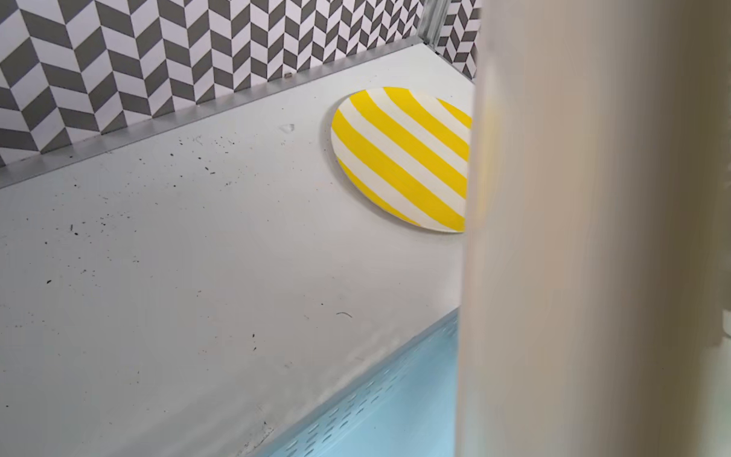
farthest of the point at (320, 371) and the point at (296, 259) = point at (296, 259)
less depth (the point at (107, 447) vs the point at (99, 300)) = point at (107, 447)
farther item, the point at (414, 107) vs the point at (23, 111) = point at (414, 107)
